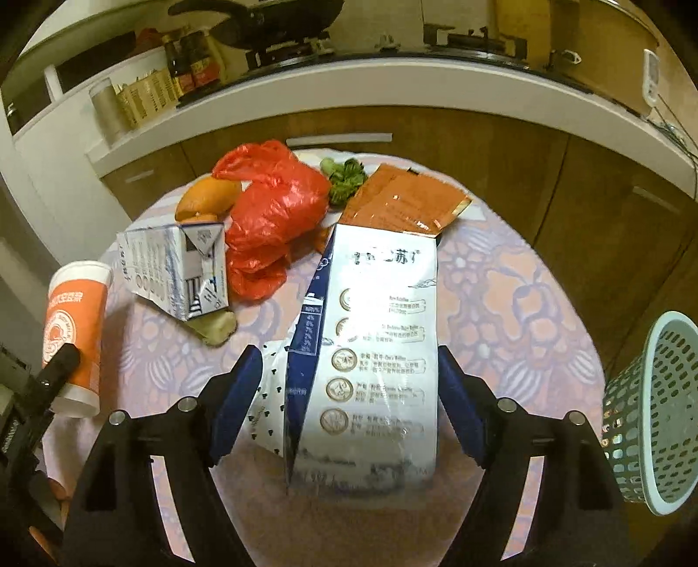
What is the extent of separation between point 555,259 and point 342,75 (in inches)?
16.53

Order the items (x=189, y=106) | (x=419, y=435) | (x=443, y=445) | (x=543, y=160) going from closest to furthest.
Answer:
(x=419, y=435) → (x=443, y=445) → (x=543, y=160) → (x=189, y=106)

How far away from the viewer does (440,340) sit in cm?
14.5

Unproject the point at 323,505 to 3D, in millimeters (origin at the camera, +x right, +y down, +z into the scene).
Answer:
(-13, 112, 101)

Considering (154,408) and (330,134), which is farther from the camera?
(330,134)

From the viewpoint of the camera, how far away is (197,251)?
132mm

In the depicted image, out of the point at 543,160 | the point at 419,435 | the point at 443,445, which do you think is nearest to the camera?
the point at 419,435

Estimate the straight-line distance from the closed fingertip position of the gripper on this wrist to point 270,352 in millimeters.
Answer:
49

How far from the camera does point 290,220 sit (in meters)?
0.166

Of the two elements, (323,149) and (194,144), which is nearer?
(323,149)

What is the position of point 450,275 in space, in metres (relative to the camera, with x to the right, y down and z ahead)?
(0.067, -0.006, 0.170)

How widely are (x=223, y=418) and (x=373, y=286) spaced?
82 mm

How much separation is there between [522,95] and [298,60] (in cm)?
43.4

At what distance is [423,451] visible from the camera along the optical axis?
3.43 inches

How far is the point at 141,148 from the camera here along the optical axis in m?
0.358

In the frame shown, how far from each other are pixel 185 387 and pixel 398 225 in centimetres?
17.8

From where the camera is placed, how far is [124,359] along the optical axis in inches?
6.49

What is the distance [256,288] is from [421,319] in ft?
0.374

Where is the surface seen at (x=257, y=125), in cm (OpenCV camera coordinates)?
(-12.6, -21.8, 30.9)

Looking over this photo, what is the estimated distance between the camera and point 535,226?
1.059 feet

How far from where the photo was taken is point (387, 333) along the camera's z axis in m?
0.111

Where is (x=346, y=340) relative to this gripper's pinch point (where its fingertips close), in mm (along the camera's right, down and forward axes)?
(-2, -13, -20)

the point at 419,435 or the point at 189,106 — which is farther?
the point at 189,106

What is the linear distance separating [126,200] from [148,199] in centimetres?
12.3

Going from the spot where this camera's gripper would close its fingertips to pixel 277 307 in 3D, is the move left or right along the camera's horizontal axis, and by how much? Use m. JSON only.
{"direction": "left", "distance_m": 0.049}

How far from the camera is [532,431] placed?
0.057m

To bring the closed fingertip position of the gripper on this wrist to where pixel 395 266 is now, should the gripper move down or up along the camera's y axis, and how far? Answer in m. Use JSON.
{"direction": "up", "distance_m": 0.045}
